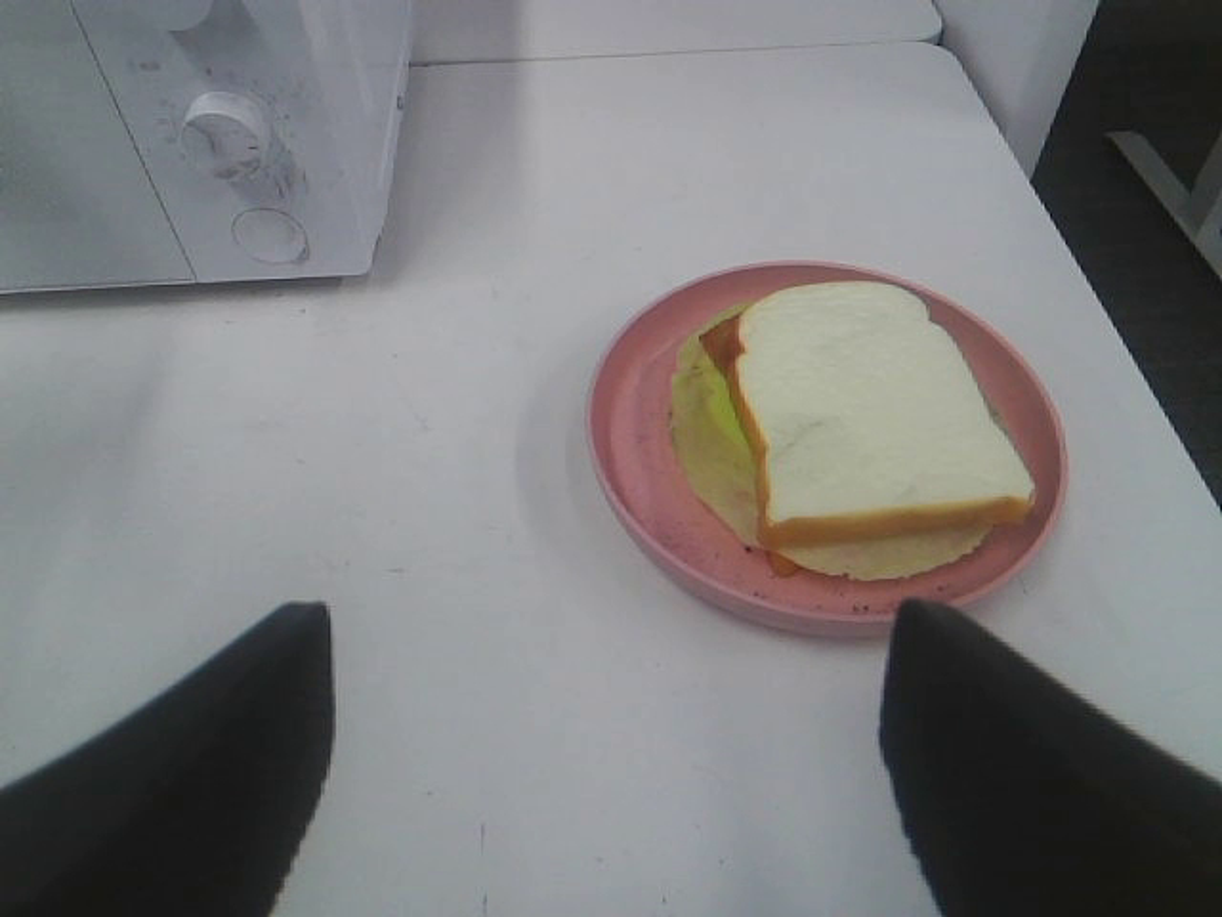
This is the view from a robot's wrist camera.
Q1. If the column index for the white sliced-bread sandwich were accidentally copied from the round button @ <270, 234>, would it be too large or too small, with columns numbered left to right? Answer in JSON.
A1. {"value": "too small"}

Q2. For a viewer looking at a mirror reflection of this photo, which item sits on the left-hand side, the round button @ <270, 234> or the white sliced-bread sandwich? Answer in JSON.
A2. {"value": "the white sliced-bread sandwich"}

